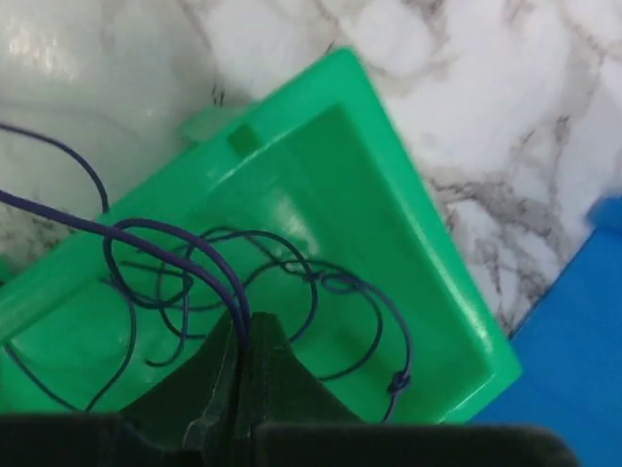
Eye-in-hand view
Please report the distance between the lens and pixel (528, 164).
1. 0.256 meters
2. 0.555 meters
1
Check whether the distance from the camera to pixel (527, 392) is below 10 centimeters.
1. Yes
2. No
2
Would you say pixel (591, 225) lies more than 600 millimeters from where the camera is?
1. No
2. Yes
1
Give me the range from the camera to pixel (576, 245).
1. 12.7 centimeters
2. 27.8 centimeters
2
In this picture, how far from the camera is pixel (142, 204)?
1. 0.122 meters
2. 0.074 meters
1
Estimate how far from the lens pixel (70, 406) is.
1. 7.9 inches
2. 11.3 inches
1
